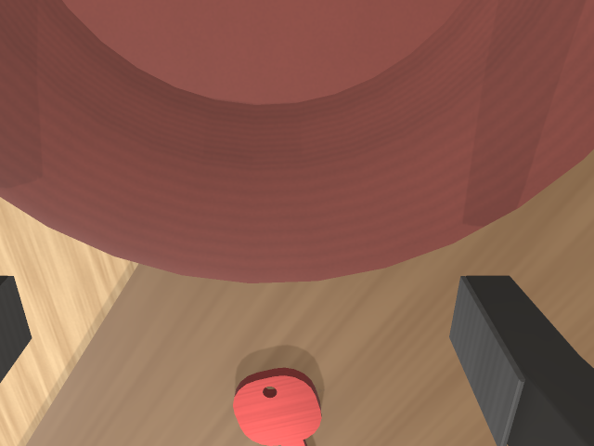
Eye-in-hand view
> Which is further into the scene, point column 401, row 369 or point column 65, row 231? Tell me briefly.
The farther one is point column 401, row 369.
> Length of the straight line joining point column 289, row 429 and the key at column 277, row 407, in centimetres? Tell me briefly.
That's roughly 0.9 cm.
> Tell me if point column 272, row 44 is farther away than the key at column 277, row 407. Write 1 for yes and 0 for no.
0
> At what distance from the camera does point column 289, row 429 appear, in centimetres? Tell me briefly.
Around 14.3 cm.
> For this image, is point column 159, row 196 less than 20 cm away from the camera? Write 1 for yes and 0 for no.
1
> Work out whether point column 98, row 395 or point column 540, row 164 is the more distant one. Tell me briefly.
That's point column 98, row 395.
